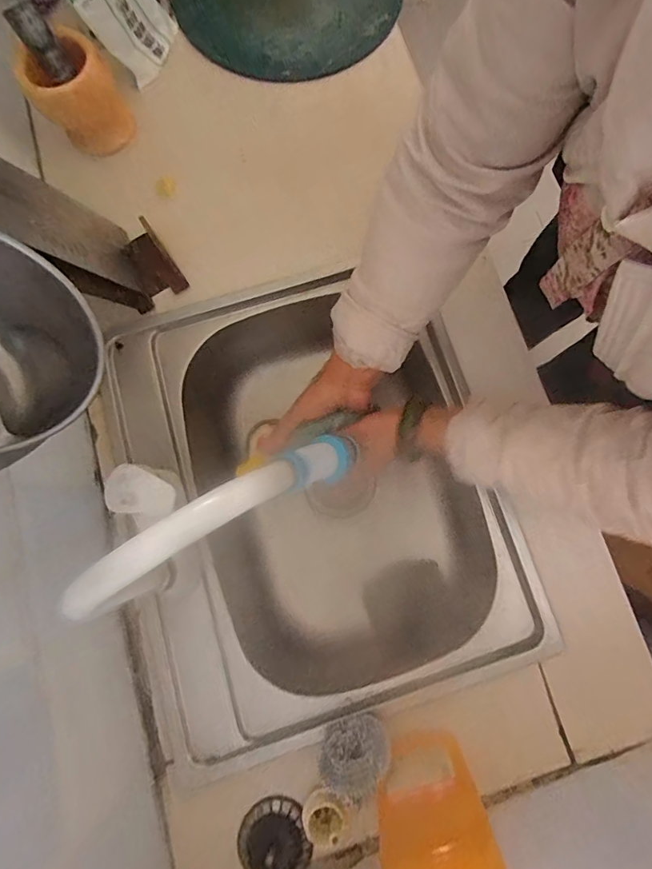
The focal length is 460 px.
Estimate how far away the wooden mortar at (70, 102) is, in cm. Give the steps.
Edge pixels: (56, 27), (117, 153)
Actual size ≈ 17.4 cm
Apparent size = √((117 − 56)² + (153 − 27)²) = 140 px
Depth = focal length × actual size / apparent size = 460 × 17.4 / 140 = 57.2 cm
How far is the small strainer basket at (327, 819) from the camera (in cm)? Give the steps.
Edge pixels: (325, 788), (326, 851)
Actual size ≈ 6.1 cm
Apparent size = √((326 − 325)² + (851 − 788)²) = 63 px
Depth = focal length × actual size / apparent size = 460 × 6.1 / 63 = 44.5 cm
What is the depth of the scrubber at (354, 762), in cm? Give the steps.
Edge pixels: (358, 711), (357, 804)
Actual size ≈ 8.9 cm
Apparent size = √((358 − 357)² + (804 − 711)²) = 93 px
Depth = focal length × actual size / apparent size = 460 × 8.9 / 93 = 44.0 cm
